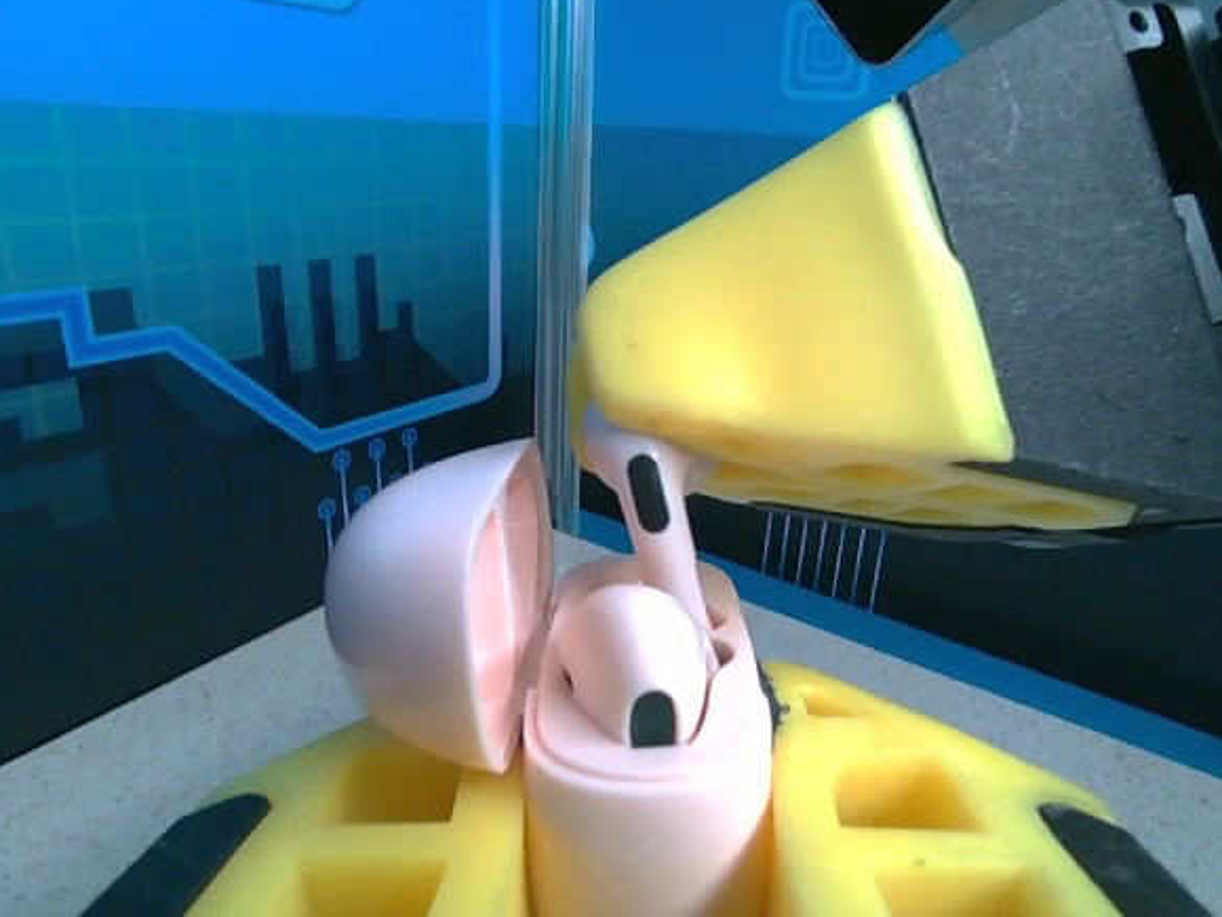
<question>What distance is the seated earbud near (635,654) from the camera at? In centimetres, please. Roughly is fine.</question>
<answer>6 centimetres.</answer>
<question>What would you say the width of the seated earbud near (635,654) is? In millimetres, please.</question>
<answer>12 millimetres.</answer>
